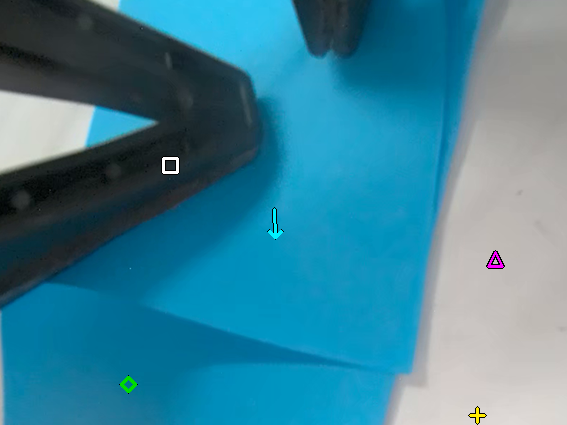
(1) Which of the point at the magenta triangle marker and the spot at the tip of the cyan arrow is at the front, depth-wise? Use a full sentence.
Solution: Between the point at the magenta triangle marker and the spot at the tip of the cyan arrow, the one closer to the camera is the point at the magenta triangle marker.
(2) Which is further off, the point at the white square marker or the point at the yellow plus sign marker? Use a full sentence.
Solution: When the point at the white square marker and the point at the yellow plus sign marker are compared by camera distance, the farther is the point at the white square marker.
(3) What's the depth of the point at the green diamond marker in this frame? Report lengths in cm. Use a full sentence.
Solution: The point at the green diamond marker is at a depth of 10.9 cm.
